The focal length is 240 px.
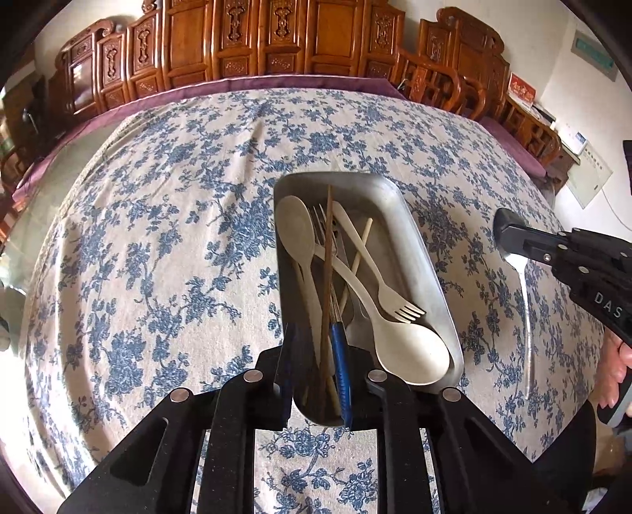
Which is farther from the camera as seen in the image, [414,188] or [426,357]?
[414,188]

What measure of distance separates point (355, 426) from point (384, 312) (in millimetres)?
151

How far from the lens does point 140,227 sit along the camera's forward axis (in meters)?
0.236

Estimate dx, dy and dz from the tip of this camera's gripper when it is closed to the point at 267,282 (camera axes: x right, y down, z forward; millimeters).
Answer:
(-43, -22, 88)

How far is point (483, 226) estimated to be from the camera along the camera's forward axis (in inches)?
11.53

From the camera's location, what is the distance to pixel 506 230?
130 millimetres

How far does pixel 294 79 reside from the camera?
0.807 meters

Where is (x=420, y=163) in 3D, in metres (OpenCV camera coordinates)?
(0.172, -0.174, 0.348)

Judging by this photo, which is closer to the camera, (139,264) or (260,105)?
(139,264)

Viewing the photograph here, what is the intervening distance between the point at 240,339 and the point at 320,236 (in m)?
0.118

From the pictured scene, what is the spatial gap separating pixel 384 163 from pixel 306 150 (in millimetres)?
119

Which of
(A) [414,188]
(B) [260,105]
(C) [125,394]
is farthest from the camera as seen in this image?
(B) [260,105]

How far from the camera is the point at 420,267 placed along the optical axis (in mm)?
194

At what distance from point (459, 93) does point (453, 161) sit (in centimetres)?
46.1

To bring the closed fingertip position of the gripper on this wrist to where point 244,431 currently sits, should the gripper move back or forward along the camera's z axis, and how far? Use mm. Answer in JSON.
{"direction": "back", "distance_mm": 76}

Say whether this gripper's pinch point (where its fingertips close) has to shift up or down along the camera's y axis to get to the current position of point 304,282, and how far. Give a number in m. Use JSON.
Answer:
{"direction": "up", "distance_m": 0.024}

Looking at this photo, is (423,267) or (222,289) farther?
(222,289)

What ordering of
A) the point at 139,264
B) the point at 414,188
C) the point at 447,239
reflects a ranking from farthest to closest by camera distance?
the point at 414,188 → the point at 447,239 → the point at 139,264

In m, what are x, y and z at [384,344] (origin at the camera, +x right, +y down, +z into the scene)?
(0.052, 0.056, 0.171)

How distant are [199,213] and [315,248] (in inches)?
5.80

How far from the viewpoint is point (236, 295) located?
20.9 centimetres

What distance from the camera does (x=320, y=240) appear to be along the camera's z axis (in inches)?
8.89

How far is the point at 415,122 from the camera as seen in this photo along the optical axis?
0.444 m

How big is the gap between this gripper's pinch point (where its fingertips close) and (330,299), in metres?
0.064

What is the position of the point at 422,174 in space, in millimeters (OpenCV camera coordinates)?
(166, -146, 331)

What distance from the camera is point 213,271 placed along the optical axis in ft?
0.713

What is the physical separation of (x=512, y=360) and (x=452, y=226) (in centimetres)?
18.7
